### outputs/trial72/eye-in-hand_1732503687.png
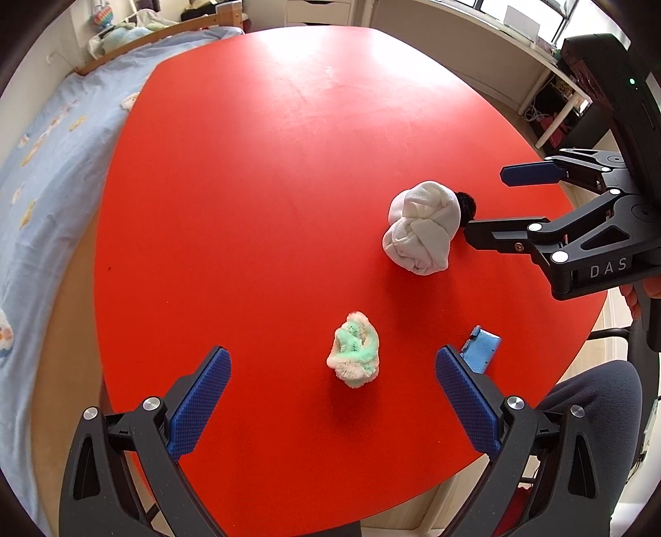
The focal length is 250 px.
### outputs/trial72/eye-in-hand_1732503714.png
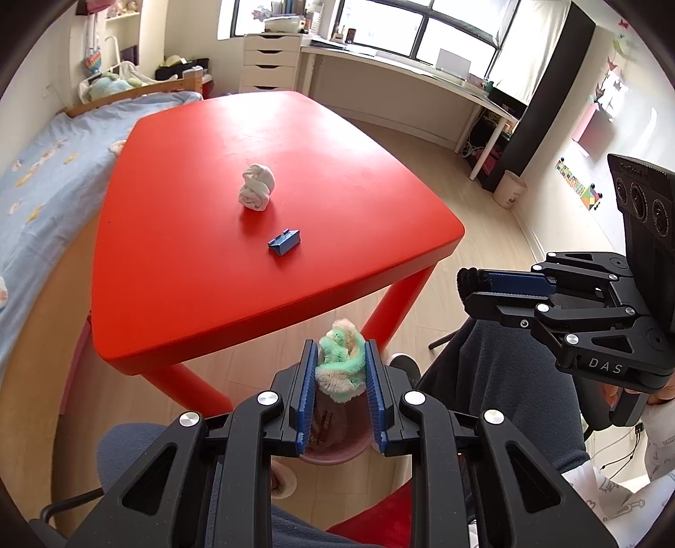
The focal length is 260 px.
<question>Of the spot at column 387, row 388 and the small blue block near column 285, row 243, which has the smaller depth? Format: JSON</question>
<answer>{"estimate": "spot at column 387, row 388"}</answer>
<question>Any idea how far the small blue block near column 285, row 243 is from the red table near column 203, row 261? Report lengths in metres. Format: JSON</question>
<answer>{"estimate_m": 0.091}</answer>
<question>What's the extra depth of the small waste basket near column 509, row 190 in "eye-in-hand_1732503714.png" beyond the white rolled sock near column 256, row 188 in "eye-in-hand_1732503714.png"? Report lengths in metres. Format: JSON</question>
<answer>{"estimate_m": 1.135}</answer>
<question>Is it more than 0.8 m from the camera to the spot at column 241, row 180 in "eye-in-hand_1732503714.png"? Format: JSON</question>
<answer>{"estimate": false}</answer>
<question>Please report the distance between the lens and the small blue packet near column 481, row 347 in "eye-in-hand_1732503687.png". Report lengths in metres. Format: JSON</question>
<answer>{"estimate_m": 0.135}</answer>
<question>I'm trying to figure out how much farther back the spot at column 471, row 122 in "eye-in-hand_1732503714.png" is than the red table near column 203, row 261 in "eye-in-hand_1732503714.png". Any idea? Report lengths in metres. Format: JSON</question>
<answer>{"estimate_m": 1.392}</answer>
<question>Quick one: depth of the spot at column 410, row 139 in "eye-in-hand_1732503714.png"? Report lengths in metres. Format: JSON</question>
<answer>{"estimate_m": 1.825}</answer>
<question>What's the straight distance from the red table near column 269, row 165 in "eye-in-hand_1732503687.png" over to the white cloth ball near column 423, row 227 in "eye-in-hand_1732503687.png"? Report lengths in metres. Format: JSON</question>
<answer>{"estimate_m": 0.127}</answer>
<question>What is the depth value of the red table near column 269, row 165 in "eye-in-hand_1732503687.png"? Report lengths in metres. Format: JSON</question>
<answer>{"estimate_m": 0.180}</answer>
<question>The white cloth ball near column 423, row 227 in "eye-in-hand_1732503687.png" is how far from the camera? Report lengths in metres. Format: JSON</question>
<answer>{"estimate_m": 0.132}</answer>
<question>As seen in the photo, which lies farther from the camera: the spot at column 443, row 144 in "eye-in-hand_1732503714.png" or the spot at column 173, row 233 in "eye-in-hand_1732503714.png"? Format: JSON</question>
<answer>{"estimate": "spot at column 443, row 144 in \"eye-in-hand_1732503714.png\""}</answer>
